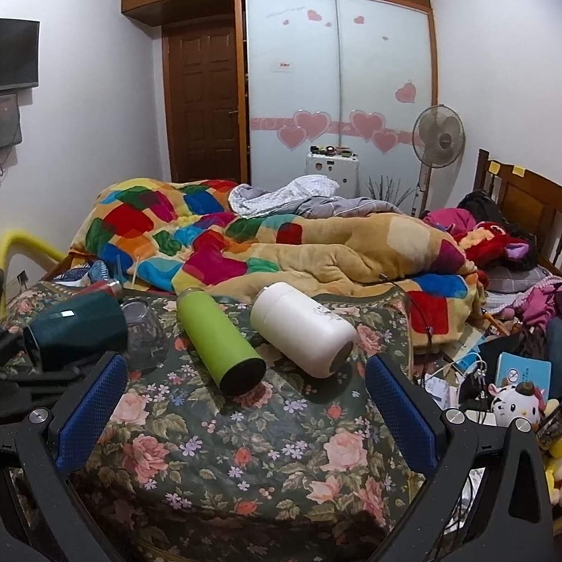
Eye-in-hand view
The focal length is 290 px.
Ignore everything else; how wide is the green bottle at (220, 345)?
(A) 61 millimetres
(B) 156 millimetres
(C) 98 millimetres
A
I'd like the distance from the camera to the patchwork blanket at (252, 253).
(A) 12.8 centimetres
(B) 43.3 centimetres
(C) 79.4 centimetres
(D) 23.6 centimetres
C
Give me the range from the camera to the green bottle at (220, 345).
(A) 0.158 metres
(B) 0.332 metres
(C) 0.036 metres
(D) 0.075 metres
B
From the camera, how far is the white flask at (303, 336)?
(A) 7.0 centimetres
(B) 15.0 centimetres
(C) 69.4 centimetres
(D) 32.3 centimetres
D
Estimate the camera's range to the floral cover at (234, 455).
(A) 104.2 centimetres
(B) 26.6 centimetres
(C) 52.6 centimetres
B
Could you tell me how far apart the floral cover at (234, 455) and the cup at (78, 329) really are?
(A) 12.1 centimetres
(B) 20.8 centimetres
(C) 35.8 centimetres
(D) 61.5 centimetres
B
